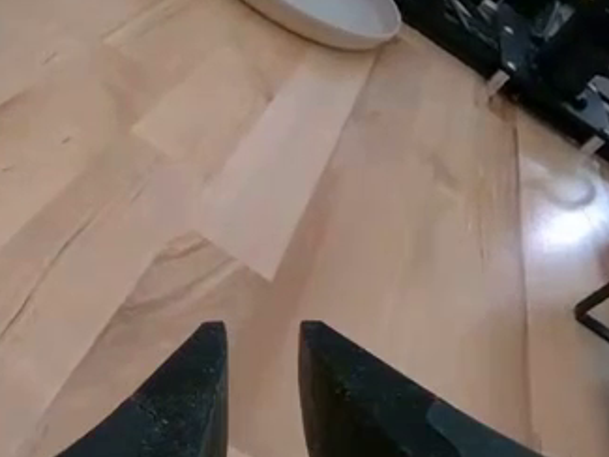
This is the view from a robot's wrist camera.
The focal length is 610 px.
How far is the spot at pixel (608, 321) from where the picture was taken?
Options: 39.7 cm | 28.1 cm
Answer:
39.7 cm
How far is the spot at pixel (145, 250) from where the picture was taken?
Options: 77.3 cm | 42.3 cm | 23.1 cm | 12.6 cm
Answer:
23.1 cm
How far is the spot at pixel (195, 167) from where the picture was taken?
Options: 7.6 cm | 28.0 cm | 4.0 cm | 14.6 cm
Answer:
28.0 cm
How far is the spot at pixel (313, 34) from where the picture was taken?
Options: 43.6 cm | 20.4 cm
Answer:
43.6 cm
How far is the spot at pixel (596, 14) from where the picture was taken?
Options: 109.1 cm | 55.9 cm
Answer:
55.9 cm
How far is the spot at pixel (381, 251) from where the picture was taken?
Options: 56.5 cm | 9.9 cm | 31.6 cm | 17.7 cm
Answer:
31.6 cm
